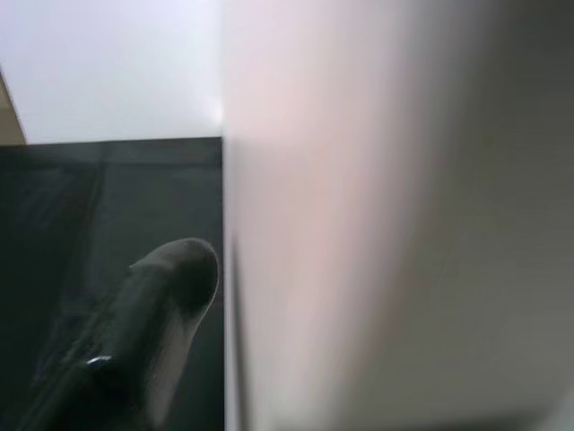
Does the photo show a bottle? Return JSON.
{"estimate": false}
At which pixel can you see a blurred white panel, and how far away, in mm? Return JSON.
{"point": [386, 216], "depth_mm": 96}
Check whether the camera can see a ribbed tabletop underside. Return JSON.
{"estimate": false}
